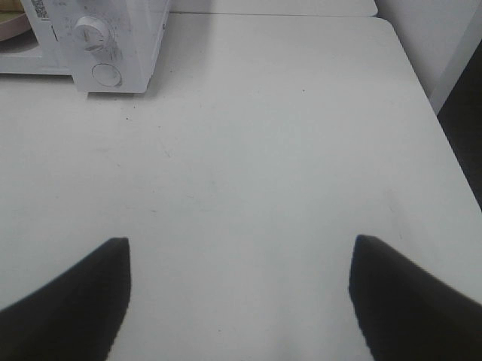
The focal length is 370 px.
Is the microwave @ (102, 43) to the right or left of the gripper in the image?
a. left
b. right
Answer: a
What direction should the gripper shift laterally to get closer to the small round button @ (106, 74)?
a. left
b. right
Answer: a
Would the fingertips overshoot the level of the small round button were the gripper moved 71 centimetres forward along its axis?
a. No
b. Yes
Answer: b
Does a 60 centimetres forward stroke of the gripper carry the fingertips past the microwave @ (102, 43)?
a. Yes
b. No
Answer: a
